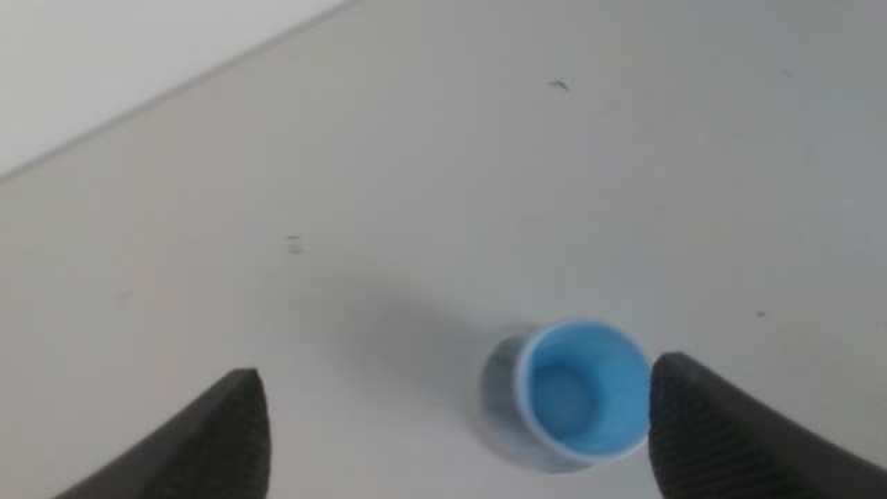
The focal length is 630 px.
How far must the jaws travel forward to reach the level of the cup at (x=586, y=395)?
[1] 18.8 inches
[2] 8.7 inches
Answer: 2
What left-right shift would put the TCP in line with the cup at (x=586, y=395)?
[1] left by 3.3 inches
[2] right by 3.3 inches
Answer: 2
